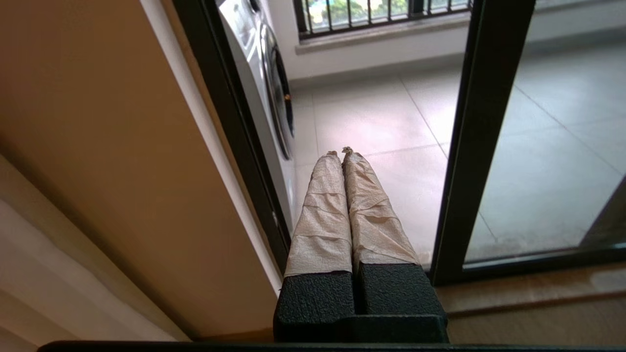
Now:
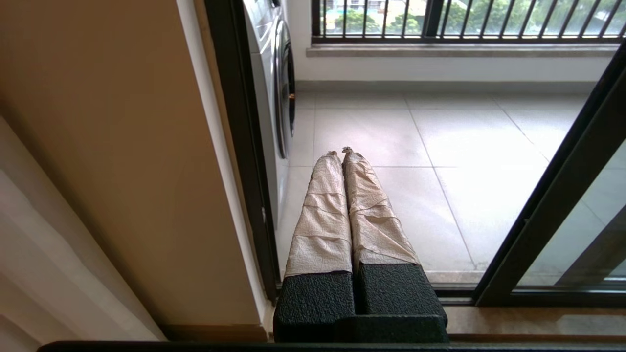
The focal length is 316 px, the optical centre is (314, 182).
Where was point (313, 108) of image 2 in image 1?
[311, 104]
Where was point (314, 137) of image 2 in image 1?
[316, 133]
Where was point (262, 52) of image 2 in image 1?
[249, 59]
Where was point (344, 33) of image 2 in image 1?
[330, 25]
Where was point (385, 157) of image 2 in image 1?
[389, 141]
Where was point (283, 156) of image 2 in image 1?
[287, 158]
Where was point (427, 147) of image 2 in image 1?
[430, 125]
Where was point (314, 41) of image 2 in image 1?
[301, 38]
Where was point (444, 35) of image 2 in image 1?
[431, 9]
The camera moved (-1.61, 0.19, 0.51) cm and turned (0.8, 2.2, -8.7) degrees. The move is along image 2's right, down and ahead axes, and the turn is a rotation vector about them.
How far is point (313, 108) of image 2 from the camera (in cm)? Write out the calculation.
In image 1: (311, 104)
Lens distortion: small
With the camera's turn undone = (311, 104) rotated by (-0.8, -2.2, 8.7) degrees = (310, 108)
Parallax in x = 310 - 313 = -3 px, too small to triangulate
Depth ≈ 202.8 cm
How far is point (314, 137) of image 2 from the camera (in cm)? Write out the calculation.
In image 1: (316, 133)
Lens distortion: small
With the camera's turn undone = (316, 133) rotated by (-0.8, -2.2, 8.7) degrees = (311, 137)
Parallax in x = 311 - 314 = -3 px, too small to triangulate
Depth ≈ 179.7 cm
